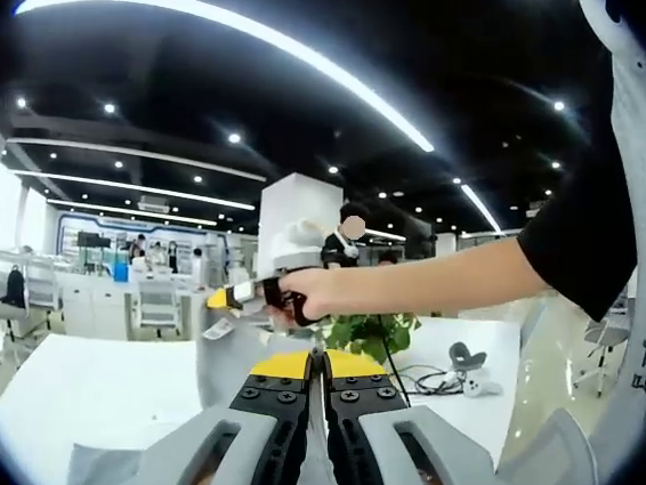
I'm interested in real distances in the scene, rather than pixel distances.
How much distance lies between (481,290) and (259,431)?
0.775 feet

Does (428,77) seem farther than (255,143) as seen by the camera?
No

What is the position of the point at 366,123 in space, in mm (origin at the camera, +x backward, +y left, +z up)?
(-2881, -573, 1559)

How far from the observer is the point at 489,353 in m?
0.828

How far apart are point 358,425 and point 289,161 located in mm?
3990

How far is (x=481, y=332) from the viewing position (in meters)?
1.170

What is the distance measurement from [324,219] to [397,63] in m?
2.635

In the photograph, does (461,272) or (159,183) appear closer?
(461,272)

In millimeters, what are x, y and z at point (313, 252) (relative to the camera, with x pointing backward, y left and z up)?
(-322, 13, -14)

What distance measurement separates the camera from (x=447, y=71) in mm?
1743

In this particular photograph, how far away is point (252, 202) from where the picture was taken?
17.697 feet

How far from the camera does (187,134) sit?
2791 mm

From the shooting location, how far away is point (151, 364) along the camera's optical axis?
612 mm

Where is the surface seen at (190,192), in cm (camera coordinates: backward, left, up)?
(-460.3, 287.7, 107.8)

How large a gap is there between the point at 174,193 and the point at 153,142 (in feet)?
5.935

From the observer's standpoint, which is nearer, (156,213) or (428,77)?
(428,77)

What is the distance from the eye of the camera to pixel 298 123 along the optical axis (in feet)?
9.416

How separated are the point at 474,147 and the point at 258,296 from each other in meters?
3.863

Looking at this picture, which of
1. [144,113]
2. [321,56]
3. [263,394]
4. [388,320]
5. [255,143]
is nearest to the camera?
[263,394]

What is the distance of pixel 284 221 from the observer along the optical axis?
3.726 m

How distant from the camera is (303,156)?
3635 millimetres

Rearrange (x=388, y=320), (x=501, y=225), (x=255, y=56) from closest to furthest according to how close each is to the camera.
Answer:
(x=388, y=320) < (x=255, y=56) < (x=501, y=225)

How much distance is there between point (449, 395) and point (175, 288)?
2772mm
